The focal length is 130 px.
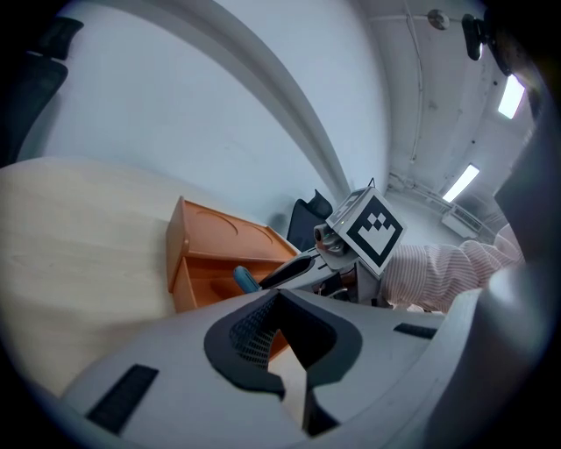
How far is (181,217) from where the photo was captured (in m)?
0.16

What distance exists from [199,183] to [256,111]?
1.627 ft

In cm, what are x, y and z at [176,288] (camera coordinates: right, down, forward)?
(-12.0, 8.0, 12.3)

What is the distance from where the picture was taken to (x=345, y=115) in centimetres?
79.9

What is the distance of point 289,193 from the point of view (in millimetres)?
1094

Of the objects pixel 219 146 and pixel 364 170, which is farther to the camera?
pixel 364 170

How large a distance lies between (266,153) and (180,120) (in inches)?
19.79

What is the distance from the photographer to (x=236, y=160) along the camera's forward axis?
0.69 m

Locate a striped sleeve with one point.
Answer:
[448, 267]

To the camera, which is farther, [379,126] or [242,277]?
[379,126]

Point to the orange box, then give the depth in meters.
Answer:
[215, 250], 0.163 meters

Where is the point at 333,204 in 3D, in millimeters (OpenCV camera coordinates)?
(738, -223, 1690)

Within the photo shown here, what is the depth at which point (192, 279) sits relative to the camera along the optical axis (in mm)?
168

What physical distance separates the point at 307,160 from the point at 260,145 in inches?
17.87

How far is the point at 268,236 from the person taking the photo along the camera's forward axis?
342mm

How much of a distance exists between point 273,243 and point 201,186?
0.57 m

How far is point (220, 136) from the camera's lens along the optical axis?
1.848 ft

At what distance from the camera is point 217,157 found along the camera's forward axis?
0.61 metres

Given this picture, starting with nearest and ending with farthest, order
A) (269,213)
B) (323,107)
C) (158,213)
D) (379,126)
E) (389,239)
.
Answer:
(389,239) → (158,213) → (323,107) → (269,213) → (379,126)
